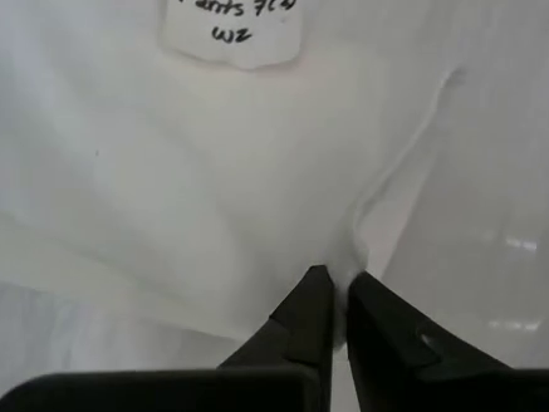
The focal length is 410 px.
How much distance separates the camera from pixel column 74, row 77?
160 millimetres
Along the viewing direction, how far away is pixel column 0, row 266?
163 millimetres
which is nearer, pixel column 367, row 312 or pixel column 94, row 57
pixel column 367, row 312
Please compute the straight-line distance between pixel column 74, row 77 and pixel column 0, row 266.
79 millimetres
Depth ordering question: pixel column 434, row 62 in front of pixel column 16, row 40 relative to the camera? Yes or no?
no
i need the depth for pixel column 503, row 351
184 millimetres
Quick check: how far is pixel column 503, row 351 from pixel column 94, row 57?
218 millimetres
